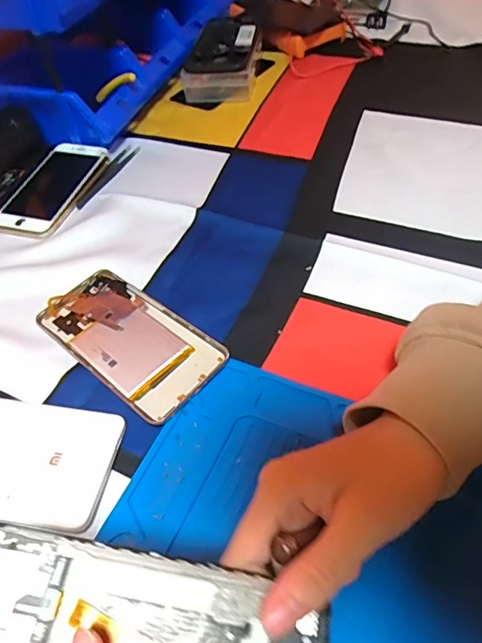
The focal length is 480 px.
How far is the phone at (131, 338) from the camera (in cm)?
36.0
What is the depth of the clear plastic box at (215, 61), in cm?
62.2
